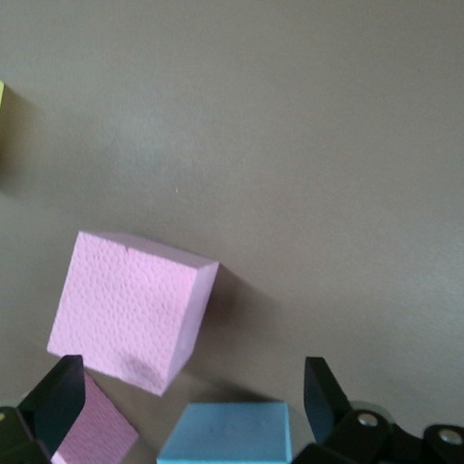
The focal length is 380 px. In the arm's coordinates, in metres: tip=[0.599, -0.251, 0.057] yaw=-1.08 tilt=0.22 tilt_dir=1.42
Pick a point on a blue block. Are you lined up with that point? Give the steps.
Blue block: at (228, 435)
Where the gripper would land: (219, 343)
Offset right in the image ≈ 0.011 m
Offset up in the image ≈ -0.037 m
Image right, in the arm's axes = (cos(yaw), sin(yaw)) = (cos(-1.08), sin(-1.08)) = (0.471, -0.882)
Image up, in the arm's axes = (-sin(yaw), cos(yaw)) = (0.882, 0.471)
Move = offset right * image right + offset up * image up = 0.011 * (0.471, -0.882) + (-0.037) * (0.882, 0.471) = (-0.027, -0.027) m
New position = tip + move = (0.599, -0.251) + (-0.027, -0.027) = (0.572, -0.278) m
Distance to move = sqrt((-0.027)^2 + (-0.027)^2) = 0.038 m
Lined up (within 0.02 m)? 0.038 >= 0.02, so no
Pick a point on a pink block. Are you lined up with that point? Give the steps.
Pink block: at (132, 308)
Where the gripper would land: (219, 343)
Offset right in the image ≈ -0.028 m
Offset up in the image ≈ 0.030 m
Image right, in the arm's axes = (cos(yaw), sin(yaw)) = (cos(-1.08), sin(-1.08)) = (0.471, -0.882)
Image up, in the arm's axes = (-sin(yaw), cos(yaw)) = (0.882, 0.471)
Move = offset right * image right + offset up * image up = -0.028 * (0.471, -0.882) + 0.030 * (0.882, 0.471) = (0.013, 0.039) m
New position = tip + move = (0.599, -0.251) + (0.013, 0.039) = (0.612, -0.212) m
Distance to move = sqrt(0.013^2 + 0.039^2) = 0.041 m
Lined up (within 0.02 m)? 0.041 >= 0.02, so no
